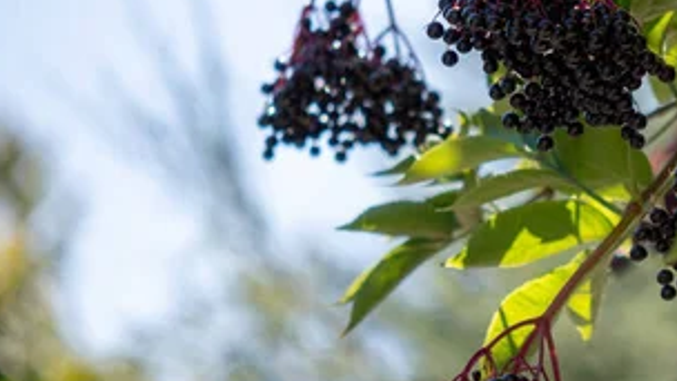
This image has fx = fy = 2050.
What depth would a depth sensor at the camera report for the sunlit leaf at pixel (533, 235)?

About 0.846 metres

